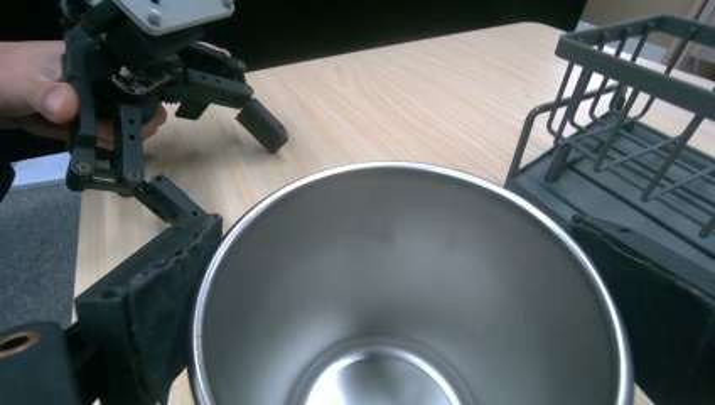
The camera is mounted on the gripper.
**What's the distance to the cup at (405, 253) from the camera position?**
~4 inches

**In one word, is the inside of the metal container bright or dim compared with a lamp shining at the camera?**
Dim

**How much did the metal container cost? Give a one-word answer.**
Unknown

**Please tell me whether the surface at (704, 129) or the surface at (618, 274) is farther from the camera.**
the surface at (704, 129)

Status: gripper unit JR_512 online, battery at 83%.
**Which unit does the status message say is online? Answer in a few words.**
Unit JR_512

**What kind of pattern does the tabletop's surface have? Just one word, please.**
Woodgrain

